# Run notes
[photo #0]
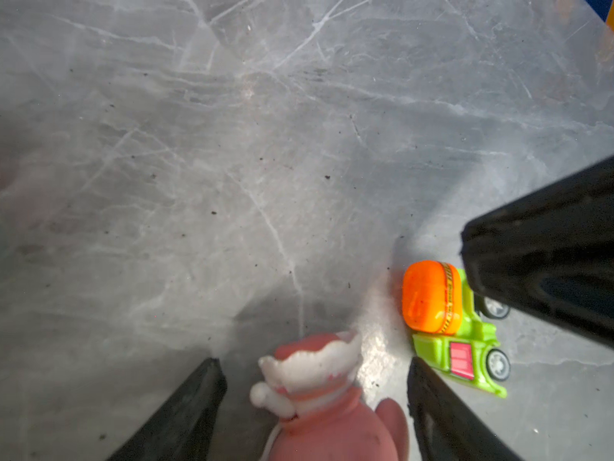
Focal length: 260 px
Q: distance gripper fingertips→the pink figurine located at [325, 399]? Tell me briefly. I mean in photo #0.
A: 1.3 centimeters in a straight line.
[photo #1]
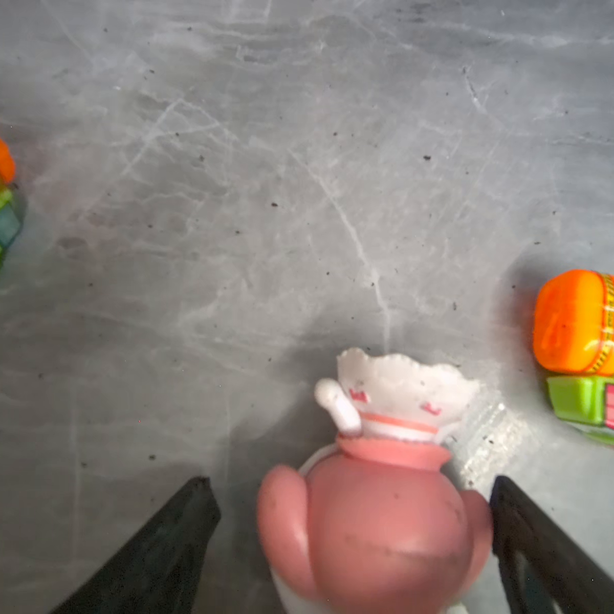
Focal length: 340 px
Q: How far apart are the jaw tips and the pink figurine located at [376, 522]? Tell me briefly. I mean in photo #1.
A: 2.7 centimeters away.
